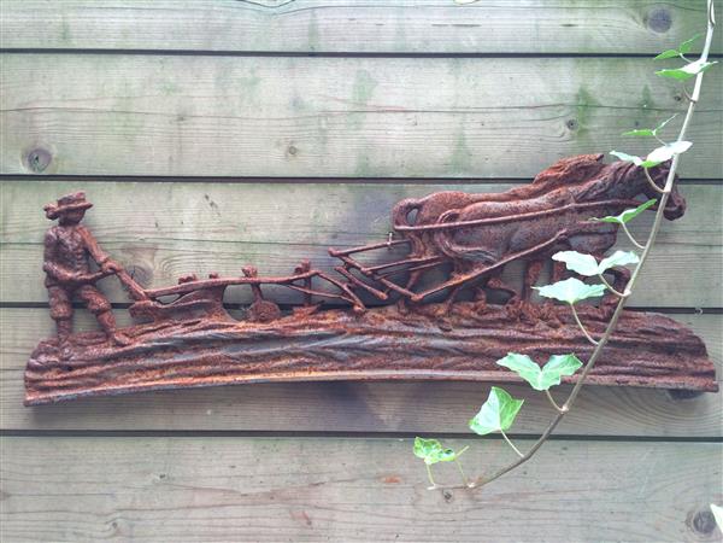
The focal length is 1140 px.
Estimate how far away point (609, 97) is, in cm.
100.1
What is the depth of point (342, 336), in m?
0.95
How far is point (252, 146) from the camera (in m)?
0.99
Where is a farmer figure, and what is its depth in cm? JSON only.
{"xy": [76, 269], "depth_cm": 96.0}
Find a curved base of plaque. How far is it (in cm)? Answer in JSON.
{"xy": [363, 350], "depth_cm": 95.0}
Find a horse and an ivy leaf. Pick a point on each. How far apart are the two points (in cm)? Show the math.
Horse: pixel (544, 225), depth ≈ 95.6 cm
Ivy leaf: pixel (544, 372), depth ≈ 82.4 cm
Gap across the image ≈ 11.4 cm
Depth gap = 95.6 - 82.4 = 13.2 cm
Straight-line distance = sqrt(gap across the image^2 + depth gap^2) = sqrt(11.4^2 + 13.2^2) = 17.4 cm
